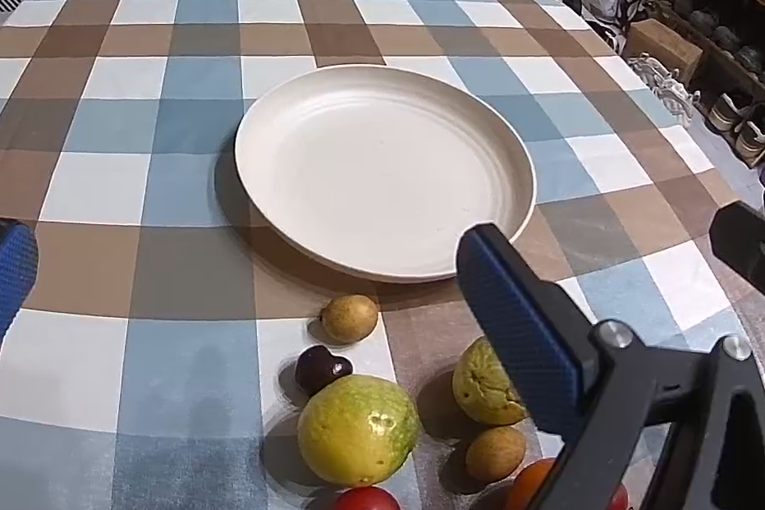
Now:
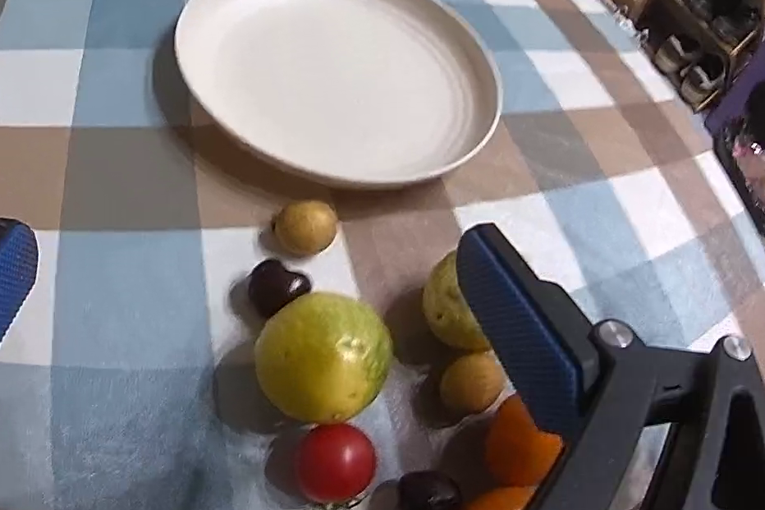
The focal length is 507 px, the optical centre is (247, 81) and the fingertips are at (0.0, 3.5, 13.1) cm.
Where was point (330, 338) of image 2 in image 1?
[362, 413]
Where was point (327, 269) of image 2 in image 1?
[367, 355]
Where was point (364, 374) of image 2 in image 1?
[391, 444]
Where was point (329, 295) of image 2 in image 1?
[366, 377]
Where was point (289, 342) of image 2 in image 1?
[326, 416]
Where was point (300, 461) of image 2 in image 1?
out of view
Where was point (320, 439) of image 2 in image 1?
[350, 500]
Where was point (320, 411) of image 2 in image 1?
[350, 475]
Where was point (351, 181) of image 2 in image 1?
[394, 276]
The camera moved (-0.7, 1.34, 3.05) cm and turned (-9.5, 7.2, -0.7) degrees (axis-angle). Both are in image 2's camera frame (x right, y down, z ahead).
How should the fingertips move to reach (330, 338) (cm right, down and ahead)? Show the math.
Same point in image 1: (362, 413)
Lens distortion: too large to triangulate
Depth ≈ 16.2 cm
Right of the camera ≈ 2.9 cm
Down from the camera ≈ 9.1 cm
From the fingertips = (right, down, depth) − fingertips = (2.9, 9.1, 16.2) − (0.0, 3.5, 13.1) = (2.9, 5.6, 3.1) cm
Would closing now pinch that exact spot? no
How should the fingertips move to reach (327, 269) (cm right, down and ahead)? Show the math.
Same point in image 1: (367, 355)
Lens distortion: too large to triangulate
Depth ≈ 22.2 cm
Right of the camera ≈ 3.7 cm
Down from the camera ≈ 8.7 cm
From the fingertips = (right, down, depth) − fingertips = (3.7, 8.7, 22.2) − (0.0, 3.5, 13.1) = (3.7, 5.2, 9.1) cm
Would closing now pinch that exact spot? no
